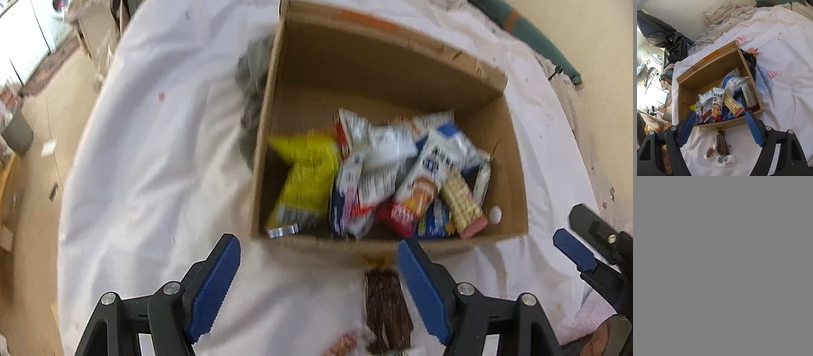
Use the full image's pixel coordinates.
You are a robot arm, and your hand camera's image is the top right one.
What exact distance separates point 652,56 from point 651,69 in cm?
51.5

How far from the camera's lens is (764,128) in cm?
7.1

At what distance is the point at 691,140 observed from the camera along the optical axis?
298 millimetres

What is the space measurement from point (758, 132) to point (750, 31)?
60.1 cm

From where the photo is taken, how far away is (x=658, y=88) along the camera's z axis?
214.0cm

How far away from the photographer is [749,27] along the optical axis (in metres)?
0.484

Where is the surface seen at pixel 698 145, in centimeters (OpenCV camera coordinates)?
(-10.5, 23.5, 26.8)

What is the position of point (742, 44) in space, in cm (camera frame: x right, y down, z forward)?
(10.4, -25.2, 43.2)

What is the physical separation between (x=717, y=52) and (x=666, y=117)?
5.650ft

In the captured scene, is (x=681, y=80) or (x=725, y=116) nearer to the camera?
(x=725, y=116)

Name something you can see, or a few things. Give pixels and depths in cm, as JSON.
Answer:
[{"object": "open cardboard box", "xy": [710, 70], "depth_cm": 28.9}, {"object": "black plastic bag", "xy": [669, 39], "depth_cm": 75.2}, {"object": "long brown snack packet", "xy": [722, 142], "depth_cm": 22.4}, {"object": "small orange-brown candy packet", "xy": [710, 151], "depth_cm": 22.5}]

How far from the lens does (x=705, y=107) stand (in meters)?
0.259

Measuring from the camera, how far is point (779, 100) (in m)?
0.200

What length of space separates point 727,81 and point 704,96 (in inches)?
3.56

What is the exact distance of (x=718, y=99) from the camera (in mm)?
241

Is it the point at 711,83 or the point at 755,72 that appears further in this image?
the point at 711,83

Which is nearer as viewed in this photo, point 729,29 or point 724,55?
point 724,55

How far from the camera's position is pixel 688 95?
0.347m
